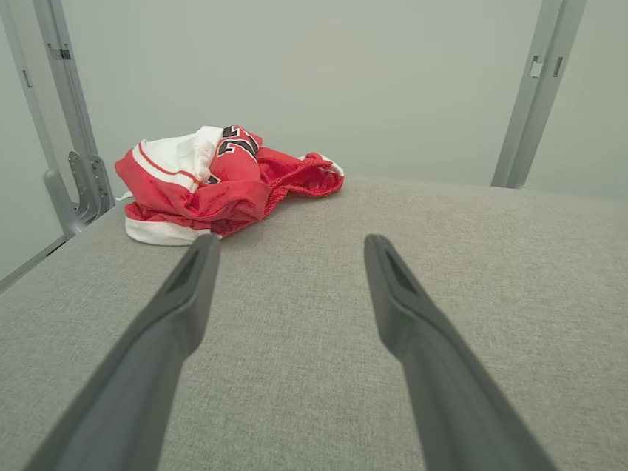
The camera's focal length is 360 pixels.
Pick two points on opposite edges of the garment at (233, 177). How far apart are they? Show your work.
Physical size ~ 21.5 cm
Endpoints: (134, 198), (325, 158)
Size in pixels = sqrt((325 - 134)**2 + (198 - 158)**2) = 195 px
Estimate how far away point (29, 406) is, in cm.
21.4
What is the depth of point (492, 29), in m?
0.599
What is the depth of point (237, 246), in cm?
33.4
